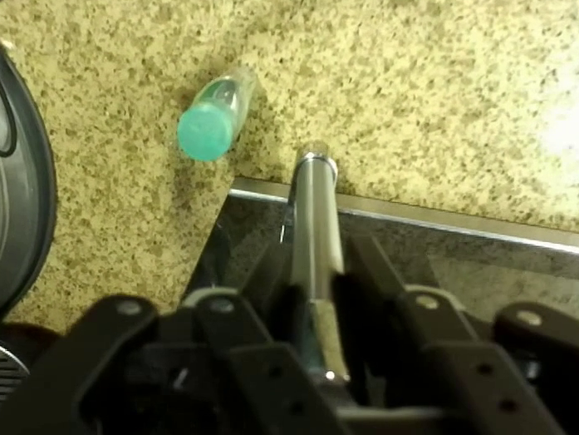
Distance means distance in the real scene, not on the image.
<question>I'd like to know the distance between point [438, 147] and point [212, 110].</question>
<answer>Roughly 16.4 centimetres.</answer>
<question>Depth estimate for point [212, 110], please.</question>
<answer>Roughly 25.2 centimetres.</answer>
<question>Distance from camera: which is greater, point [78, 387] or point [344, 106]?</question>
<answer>Point [344, 106].</answer>
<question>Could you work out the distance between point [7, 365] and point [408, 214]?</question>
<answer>Roughly 26.3 centimetres.</answer>
